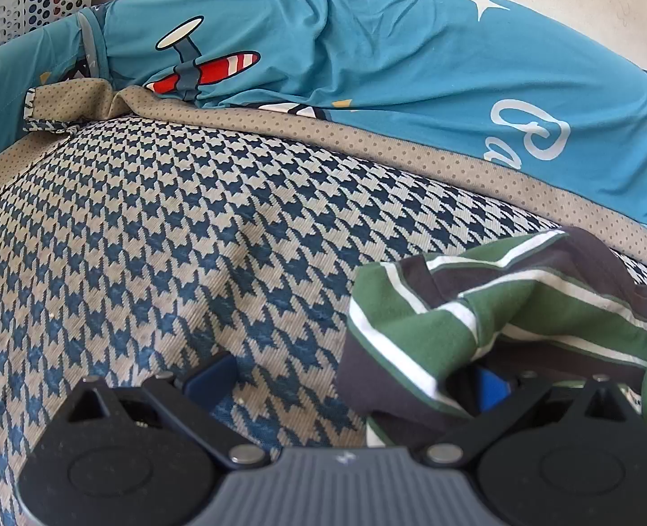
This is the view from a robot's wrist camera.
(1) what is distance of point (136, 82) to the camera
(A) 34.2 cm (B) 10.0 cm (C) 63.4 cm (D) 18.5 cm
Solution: (A)
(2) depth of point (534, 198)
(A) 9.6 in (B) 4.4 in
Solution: (A)
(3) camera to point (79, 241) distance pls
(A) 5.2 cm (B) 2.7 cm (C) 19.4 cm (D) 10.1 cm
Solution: (C)
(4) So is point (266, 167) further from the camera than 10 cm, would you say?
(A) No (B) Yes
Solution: (B)
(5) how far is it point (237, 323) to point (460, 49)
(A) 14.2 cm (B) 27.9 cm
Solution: (B)
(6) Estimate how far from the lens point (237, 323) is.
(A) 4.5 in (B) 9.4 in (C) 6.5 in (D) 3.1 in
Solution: (C)
